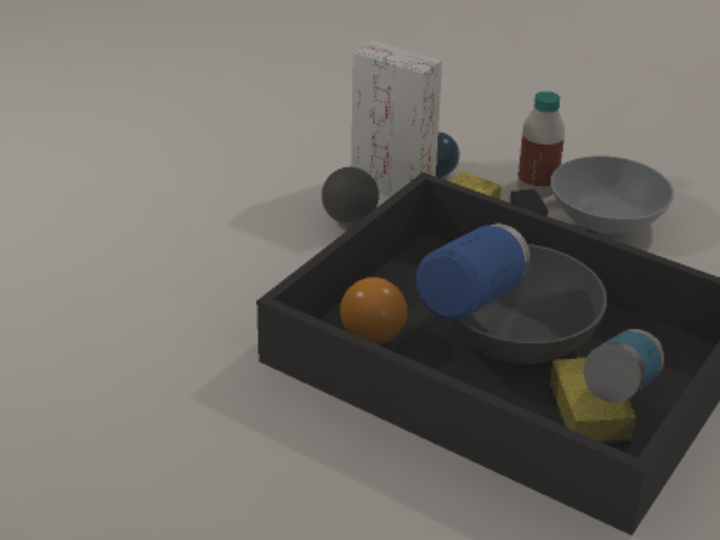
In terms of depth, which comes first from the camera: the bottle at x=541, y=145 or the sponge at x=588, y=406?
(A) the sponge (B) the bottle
(A) the sponge
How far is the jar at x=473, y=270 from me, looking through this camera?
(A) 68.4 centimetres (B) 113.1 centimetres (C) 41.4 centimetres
(B) 113.1 centimetres
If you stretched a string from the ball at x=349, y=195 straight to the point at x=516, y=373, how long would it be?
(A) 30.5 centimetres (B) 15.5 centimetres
(A) 30.5 centimetres
